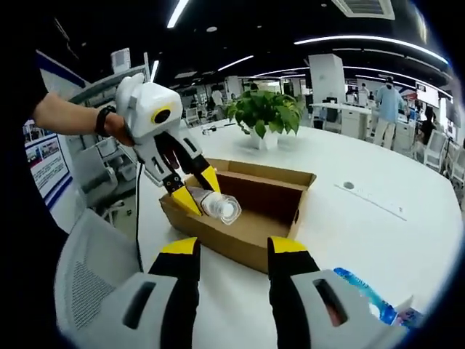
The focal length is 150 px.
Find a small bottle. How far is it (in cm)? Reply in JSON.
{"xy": [220, 206], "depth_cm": 16.3}
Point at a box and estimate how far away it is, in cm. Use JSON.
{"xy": [270, 194], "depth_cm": 34.1}
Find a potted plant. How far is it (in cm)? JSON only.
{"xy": [264, 114], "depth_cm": 62.0}
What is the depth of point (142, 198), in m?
0.512
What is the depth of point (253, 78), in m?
5.482
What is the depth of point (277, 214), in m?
0.352
